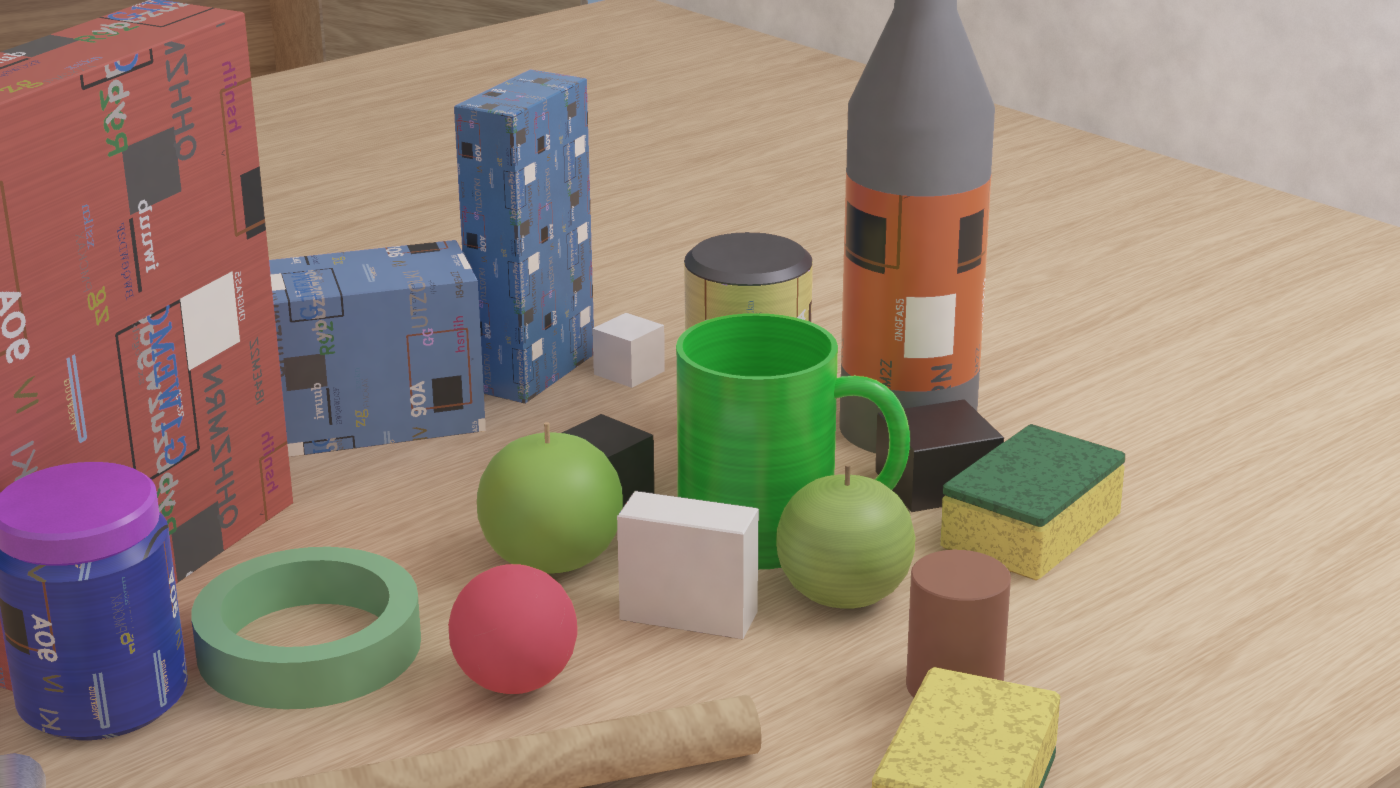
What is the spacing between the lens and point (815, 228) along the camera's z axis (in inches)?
56.95

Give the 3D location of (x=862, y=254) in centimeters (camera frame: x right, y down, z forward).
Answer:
(8.5, -7.3, 109.8)

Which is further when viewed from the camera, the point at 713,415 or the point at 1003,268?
the point at 1003,268

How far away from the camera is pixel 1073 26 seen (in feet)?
5.29

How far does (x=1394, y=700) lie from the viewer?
0.92 meters

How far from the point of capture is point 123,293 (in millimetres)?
941

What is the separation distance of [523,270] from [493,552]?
19.1cm

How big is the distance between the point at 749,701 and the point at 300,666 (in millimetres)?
197

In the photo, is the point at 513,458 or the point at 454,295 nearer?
the point at 513,458

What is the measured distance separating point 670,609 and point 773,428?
9.9 cm

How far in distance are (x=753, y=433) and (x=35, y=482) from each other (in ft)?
1.07

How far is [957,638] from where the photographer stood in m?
0.90

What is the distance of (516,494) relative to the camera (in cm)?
98.9

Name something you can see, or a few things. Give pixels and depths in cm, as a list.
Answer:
- sponge (1033, 499): 101.4 cm
- box (688, 564): 95.9 cm

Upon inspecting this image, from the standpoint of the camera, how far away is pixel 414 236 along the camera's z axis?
56.54 inches

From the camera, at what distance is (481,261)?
117.1cm

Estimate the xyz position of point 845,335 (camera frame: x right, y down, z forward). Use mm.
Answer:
(79, -32, 1133)
